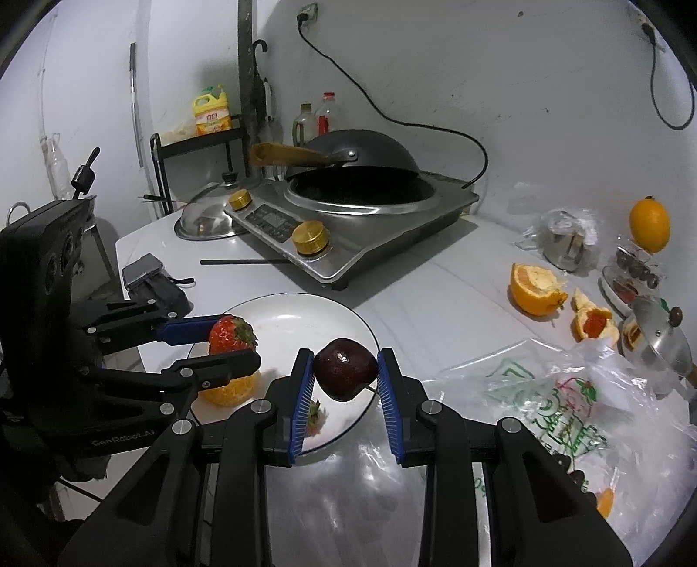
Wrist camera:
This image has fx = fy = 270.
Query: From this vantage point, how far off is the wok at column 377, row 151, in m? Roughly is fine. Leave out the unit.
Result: 0.46
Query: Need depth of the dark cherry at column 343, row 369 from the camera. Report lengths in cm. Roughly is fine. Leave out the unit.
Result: 11
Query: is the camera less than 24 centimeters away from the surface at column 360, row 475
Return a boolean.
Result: true
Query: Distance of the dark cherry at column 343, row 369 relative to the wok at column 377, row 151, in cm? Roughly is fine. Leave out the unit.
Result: 46
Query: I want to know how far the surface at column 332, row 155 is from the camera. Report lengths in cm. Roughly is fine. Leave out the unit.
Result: 43
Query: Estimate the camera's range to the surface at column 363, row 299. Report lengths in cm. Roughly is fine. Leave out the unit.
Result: 34
